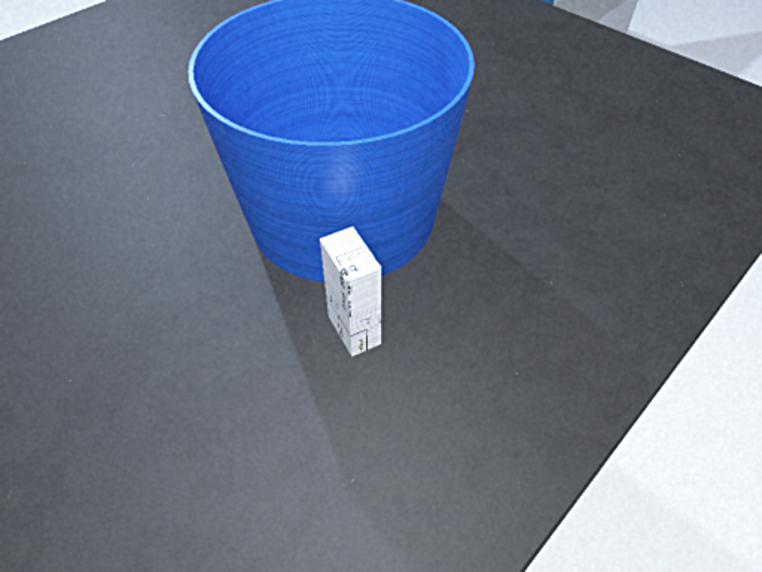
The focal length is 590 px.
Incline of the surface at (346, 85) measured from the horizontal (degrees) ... 83 degrees
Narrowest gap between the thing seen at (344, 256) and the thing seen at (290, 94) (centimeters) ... 1.2 cm
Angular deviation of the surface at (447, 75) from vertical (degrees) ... 6 degrees
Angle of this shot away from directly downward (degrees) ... 39 degrees
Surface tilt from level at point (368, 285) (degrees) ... 90 degrees
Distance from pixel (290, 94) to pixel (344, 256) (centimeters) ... 19.5 cm
